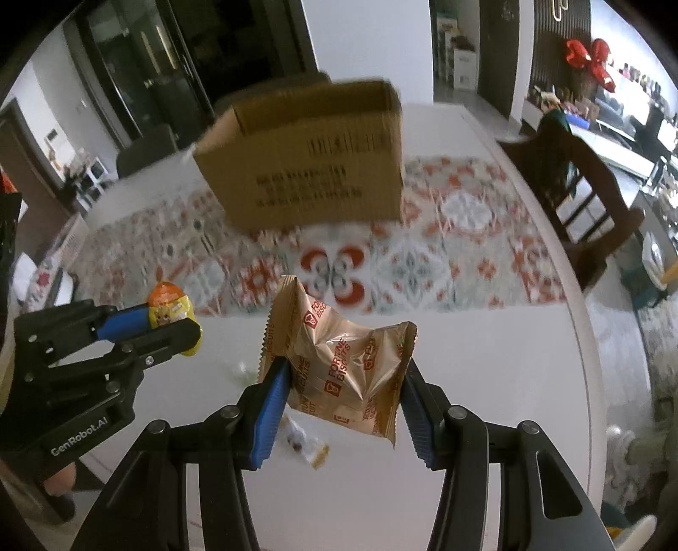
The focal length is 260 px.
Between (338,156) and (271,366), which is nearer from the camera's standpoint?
(271,366)

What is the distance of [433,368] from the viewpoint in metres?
0.224

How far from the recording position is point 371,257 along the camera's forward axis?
29.7cm

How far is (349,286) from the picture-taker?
0.282 m

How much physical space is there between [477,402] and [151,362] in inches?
9.65

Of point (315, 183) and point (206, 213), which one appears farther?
point (206, 213)

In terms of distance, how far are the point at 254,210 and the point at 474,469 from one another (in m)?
0.332

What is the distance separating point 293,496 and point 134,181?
0.993 metres

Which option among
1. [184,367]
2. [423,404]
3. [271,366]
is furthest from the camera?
[184,367]

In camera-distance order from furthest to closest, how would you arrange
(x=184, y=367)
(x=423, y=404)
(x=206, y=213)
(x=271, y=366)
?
(x=206, y=213) > (x=184, y=367) > (x=271, y=366) > (x=423, y=404)

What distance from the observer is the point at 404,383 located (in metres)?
0.090

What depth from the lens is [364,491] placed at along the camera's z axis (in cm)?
17.7

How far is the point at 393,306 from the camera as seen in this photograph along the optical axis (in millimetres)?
262

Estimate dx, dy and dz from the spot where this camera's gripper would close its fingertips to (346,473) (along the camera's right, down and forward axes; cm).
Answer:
(0.2, 12.1, 5.9)

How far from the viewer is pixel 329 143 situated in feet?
0.726

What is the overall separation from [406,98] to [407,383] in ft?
4.890

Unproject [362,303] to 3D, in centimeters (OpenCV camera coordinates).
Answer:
(2.0, 1.2, 26.9)

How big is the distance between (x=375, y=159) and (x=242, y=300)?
21.6 centimetres

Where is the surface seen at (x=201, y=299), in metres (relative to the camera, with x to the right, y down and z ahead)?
(-0.186, 0.009, 0.307)

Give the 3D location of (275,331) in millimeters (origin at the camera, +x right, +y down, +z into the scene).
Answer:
(-29, 17, 111)

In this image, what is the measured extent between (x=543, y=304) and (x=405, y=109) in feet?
1.744

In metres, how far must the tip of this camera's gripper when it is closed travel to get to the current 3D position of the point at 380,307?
0.141

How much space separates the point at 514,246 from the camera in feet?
0.900

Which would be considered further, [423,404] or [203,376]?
[203,376]

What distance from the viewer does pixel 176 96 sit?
3.429 feet

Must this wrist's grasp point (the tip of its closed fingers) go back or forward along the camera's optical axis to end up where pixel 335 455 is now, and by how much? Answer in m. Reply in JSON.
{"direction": "forward", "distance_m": 0.068}

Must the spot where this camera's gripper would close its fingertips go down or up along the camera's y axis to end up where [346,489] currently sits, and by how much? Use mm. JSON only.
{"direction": "down", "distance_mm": 135}
